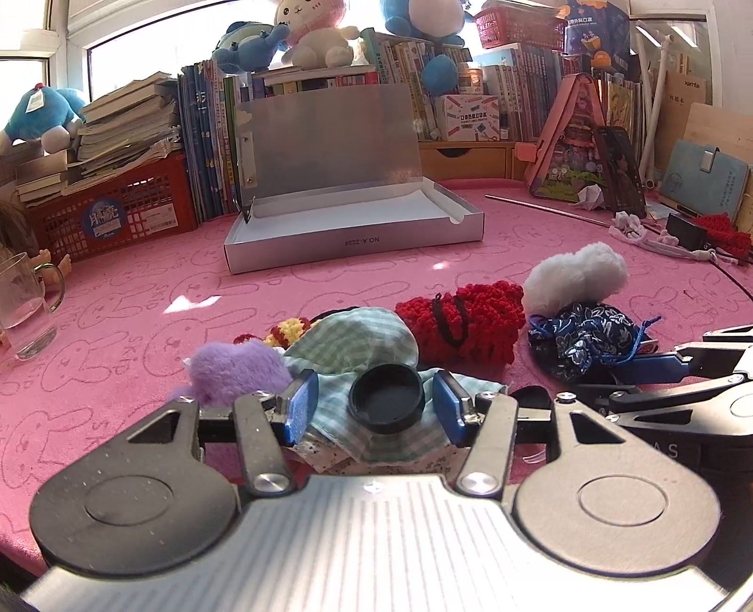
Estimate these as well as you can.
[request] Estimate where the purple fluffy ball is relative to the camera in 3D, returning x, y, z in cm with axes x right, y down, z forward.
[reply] (-6.8, 3.7, 15.8)
